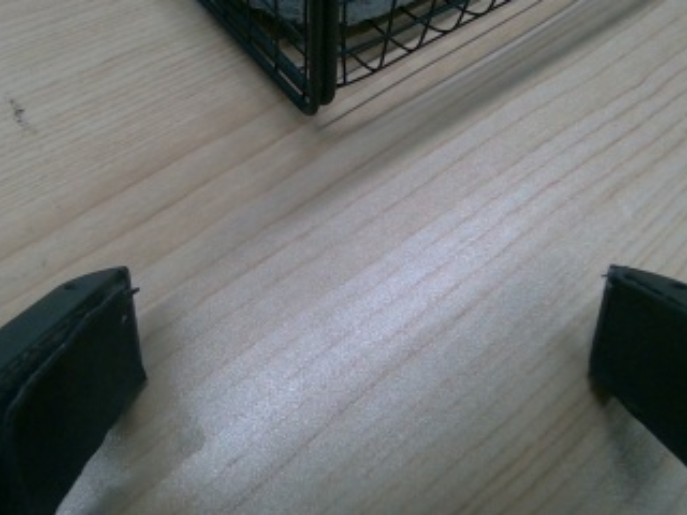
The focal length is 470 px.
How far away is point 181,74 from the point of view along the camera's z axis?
0.438 ft

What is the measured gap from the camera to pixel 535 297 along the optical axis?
107 mm

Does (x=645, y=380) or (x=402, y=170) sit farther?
(x=402, y=170)

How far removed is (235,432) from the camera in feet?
0.297

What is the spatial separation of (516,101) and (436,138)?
1.09 inches

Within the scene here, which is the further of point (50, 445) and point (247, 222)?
point (247, 222)

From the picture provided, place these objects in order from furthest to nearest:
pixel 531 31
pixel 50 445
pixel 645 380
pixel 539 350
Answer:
pixel 531 31 > pixel 539 350 > pixel 645 380 > pixel 50 445

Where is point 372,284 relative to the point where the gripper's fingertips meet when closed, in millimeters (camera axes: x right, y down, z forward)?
(4, -1, -8)

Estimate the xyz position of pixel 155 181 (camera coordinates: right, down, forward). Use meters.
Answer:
(-0.048, -0.019, 0.116)

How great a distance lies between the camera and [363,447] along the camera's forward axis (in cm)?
9.1

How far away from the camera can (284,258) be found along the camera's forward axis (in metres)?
0.108

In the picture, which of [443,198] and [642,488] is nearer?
[642,488]

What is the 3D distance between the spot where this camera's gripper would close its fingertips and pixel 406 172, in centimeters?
3.3

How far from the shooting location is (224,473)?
0.087 m

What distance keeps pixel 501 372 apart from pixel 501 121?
70 mm

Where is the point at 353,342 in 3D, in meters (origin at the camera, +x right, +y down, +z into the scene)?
(0.002, 0.018, 0.100)

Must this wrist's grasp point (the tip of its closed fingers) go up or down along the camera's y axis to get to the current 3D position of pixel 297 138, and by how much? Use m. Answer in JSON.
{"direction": "up", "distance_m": 0.040}

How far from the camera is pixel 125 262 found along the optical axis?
0.346ft

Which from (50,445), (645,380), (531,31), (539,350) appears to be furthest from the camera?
(531,31)

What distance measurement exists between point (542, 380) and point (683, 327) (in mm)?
32

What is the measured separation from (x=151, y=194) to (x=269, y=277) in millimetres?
38

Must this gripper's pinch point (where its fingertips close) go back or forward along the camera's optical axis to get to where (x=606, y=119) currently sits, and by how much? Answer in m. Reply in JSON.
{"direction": "forward", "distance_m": 0.019}

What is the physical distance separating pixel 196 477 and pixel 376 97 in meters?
0.105

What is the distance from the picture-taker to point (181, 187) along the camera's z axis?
11.6cm

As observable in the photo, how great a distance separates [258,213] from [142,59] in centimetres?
6.6

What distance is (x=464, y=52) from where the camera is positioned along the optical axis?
142 millimetres

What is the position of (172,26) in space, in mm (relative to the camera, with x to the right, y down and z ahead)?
(-53, -72, 142)
